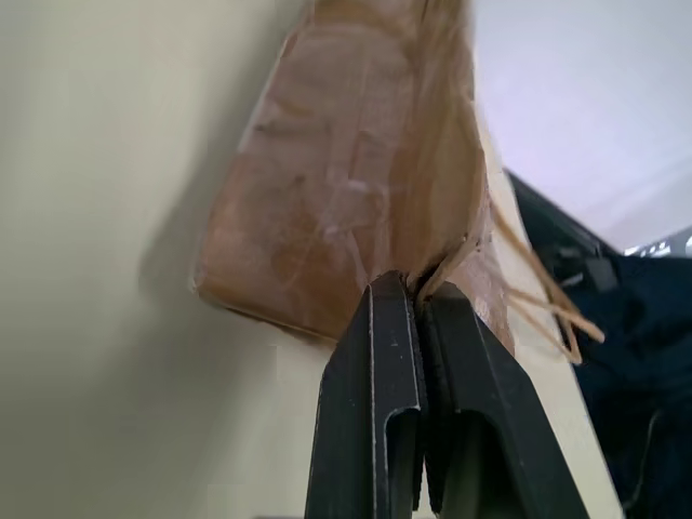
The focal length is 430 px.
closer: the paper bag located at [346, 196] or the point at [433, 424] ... The point at [433, 424]
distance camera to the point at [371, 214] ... 12.3 centimeters
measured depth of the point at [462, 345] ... 6.7 centimeters
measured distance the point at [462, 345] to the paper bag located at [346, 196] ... 7.1 centimeters
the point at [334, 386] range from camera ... 6.3 centimeters
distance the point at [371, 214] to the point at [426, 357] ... 6.2 centimeters
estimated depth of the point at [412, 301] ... 7.9 centimeters
